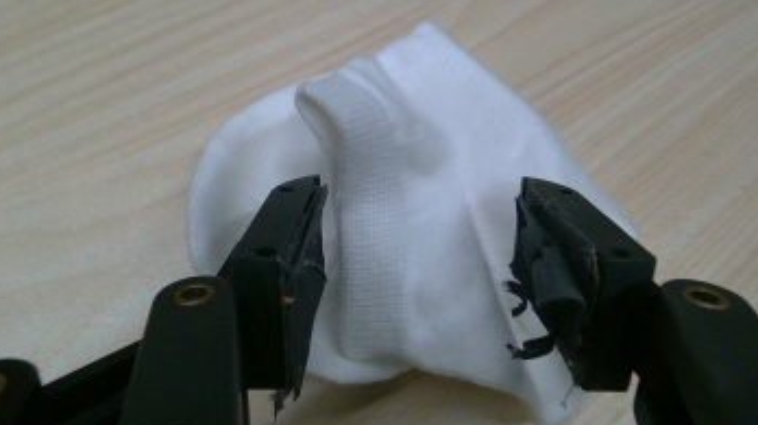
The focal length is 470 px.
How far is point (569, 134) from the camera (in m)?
0.15
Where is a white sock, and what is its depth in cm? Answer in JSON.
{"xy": [423, 142], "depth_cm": 9.9}
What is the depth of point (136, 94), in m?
0.14
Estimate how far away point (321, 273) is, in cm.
8.6
